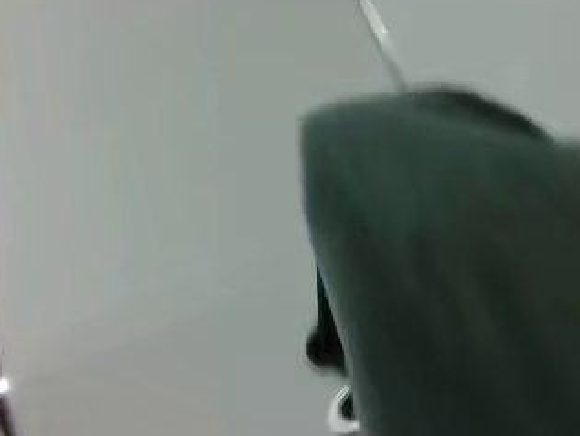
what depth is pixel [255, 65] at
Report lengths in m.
about 0.929 m
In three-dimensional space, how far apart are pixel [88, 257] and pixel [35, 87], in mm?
about 167 mm
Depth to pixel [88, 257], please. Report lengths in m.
about 0.898 m
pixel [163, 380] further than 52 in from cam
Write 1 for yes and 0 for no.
0
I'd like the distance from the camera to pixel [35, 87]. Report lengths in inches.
about 37.9 in
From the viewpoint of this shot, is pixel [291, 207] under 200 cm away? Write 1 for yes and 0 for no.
1
